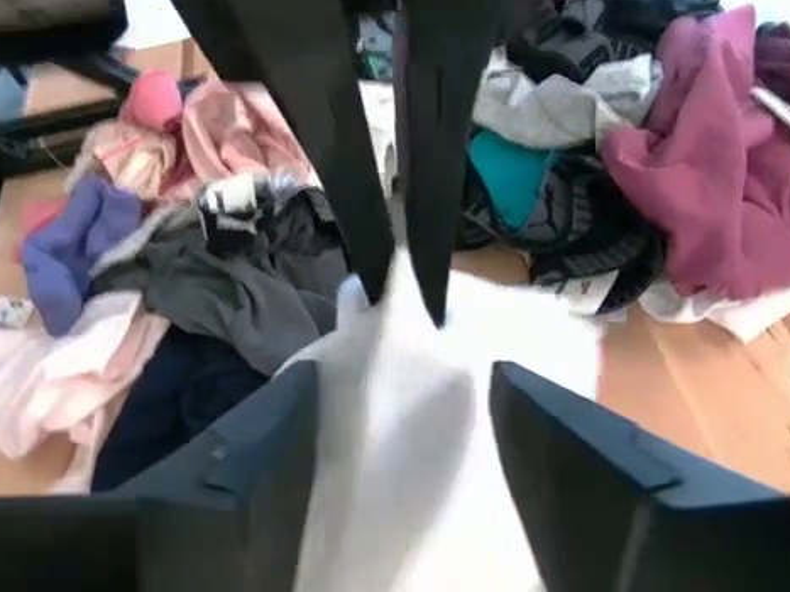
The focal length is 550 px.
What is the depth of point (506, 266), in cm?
43.3
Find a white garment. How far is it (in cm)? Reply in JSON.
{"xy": [745, 318], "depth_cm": 36.8}
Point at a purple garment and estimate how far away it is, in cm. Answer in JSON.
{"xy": [98, 219], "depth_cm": 45.3}
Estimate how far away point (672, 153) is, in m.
0.338
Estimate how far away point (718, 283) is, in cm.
34.0
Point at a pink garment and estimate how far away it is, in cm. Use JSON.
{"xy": [714, 169], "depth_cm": 32.9}
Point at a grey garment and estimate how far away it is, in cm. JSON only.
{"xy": [252, 298], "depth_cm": 36.9}
